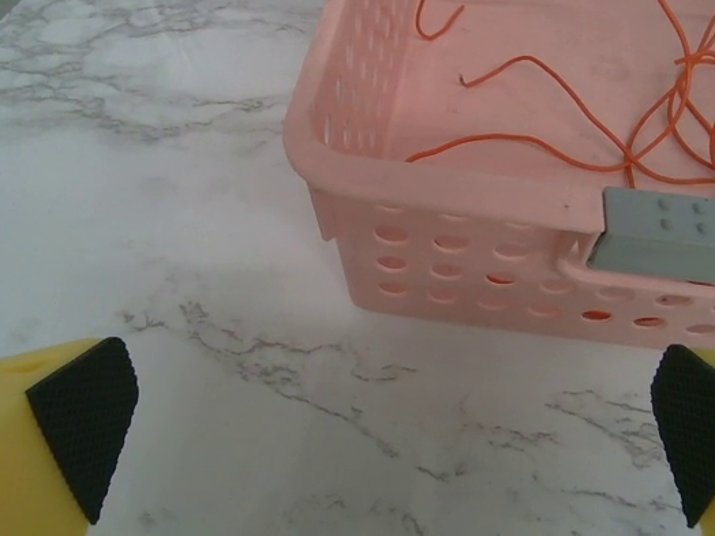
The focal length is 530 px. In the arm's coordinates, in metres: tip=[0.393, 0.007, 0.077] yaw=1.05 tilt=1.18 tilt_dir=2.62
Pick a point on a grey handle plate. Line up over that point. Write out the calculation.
Grey handle plate: at (712, 239)
Spot straight below the gripper: (391, 464)
Gap right in the picture ≈ 0.058 m
Gap up in the picture ≈ 0.020 m
Picture right, in the arm's axes = (cos(yaw), sin(yaw)) = (cos(1.05), sin(1.05)) = (0.498, 0.867)
Picture up, in the arm's axes = (-sin(yaw), cos(yaw)) = (-0.867, 0.498)
Move = gap right · picture right + gap up · picture up = 0.058 · (0.498, 0.867) + 0.020 · (-0.867, 0.498) = (0.012, 0.060) m
Target = tip + move = (0.393, 0.007) + (0.012, 0.060) = (0.405, 0.067) m
Length of the move = √(0.012² + 0.060²) = 0.061 m
Lined up before moving (within 0.02 m)? 0.061 ≥ 0.02, so no
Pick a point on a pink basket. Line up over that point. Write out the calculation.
Pink basket: at (433, 270)
Spot straight below the gripper: (391, 464)
Gap right in the picture ≈ 0.009 m
Gap up in the picture ≈ 0.038 m
Picture right, in the arm's axes = (cos(yaw), sin(yaw)) = (cos(1.05), sin(1.05)) = (0.498, 0.867)
Picture up, in the arm's axes = (-sin(yaw), cos(yaw)) = (-0.867, 0.498)
Move = gap right · picture right + gap up · picture up = 0.009 · (0.498, 0.867) + 0.038 · (-0.867, 0.498) = (-0.028, 0.027) m
Target = tip + move = (0.393, 0.007) + (-0.028, 0.027) = (0.365, 0.034) m
Length of the move = √((-0.028)² + 0.027²) = 0.039 m
Lined up before moving (within 0.02 m)? 0.039 ≥ 0.02, so no
